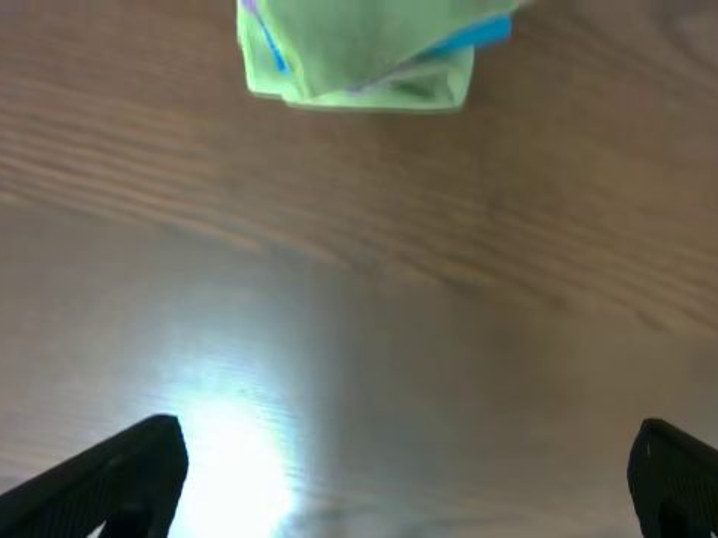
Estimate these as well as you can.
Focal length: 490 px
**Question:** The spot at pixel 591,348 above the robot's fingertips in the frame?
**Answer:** Yes.

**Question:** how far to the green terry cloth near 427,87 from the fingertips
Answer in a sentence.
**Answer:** The green terry cloth near 427,87 sits 30 cm from the gripper's fingertips.

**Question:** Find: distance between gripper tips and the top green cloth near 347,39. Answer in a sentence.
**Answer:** The distance separating the top green cloth near 347,39 from the fingertips is 21 cm.

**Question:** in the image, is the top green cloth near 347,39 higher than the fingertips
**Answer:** Yes.

